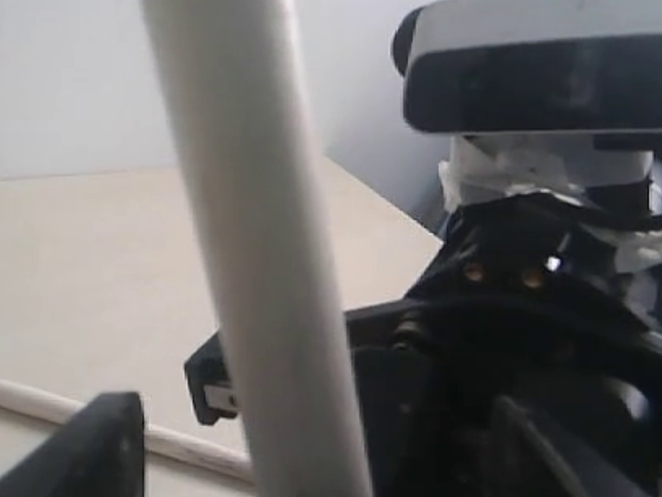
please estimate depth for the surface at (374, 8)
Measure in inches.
36.2 in

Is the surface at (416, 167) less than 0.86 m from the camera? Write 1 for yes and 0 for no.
0

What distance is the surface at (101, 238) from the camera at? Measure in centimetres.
64.1 cm

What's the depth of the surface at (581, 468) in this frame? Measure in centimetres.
9.4 cm

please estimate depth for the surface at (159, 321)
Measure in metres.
0.583 m

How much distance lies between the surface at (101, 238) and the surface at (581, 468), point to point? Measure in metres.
0.588 m

